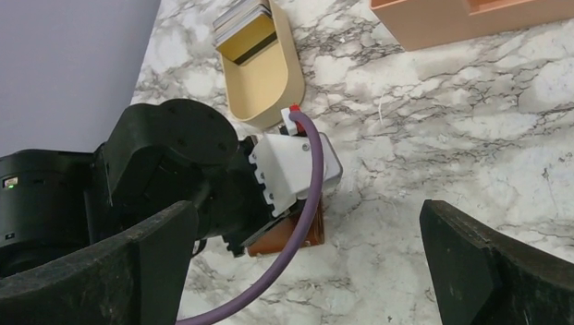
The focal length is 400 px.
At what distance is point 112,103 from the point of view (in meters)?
0.810

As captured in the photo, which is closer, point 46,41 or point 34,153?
point 34,153

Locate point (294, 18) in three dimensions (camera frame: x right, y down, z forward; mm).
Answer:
(12, -205, 567)

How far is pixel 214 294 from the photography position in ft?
1.748

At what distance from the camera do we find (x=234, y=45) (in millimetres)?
561

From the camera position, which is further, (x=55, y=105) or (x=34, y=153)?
(x=55, y=105)

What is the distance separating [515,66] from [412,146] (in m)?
0.124

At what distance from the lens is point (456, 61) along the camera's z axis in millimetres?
399

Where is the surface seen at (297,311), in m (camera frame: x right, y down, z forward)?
(0.012, 0.166, 0.448)

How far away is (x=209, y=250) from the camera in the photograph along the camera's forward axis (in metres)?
0.558

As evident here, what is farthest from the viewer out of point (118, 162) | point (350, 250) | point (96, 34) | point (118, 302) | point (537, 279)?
point (96, 34)

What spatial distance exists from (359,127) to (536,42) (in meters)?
0.197

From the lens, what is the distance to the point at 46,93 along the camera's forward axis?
72.7 cm

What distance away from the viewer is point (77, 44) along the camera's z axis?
754 millimetres

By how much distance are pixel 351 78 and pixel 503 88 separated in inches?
6.89

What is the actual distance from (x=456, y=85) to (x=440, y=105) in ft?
0.084

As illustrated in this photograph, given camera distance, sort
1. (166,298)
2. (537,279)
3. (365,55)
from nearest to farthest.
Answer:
(537,279) < (166,298) < (365,55)

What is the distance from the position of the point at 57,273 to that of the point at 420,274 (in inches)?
13.52

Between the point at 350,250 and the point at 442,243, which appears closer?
the point at 442,243

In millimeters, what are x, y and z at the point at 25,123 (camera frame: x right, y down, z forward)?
(-431, -66, 706)

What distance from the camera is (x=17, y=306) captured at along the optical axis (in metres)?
0.066

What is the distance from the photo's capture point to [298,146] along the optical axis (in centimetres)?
31.0

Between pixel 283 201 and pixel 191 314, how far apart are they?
0.313m
